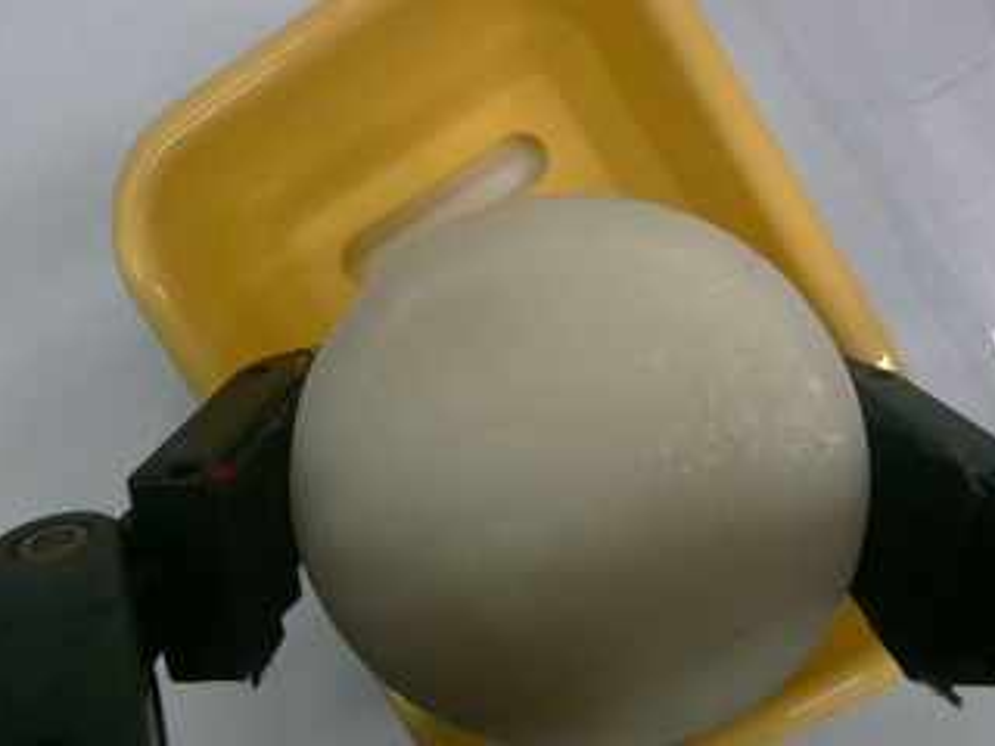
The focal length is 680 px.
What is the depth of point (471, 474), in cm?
6.8
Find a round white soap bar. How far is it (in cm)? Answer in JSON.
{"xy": [583, 452], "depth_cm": 6.7}
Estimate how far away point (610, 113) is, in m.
0.12
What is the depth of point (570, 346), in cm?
6.8
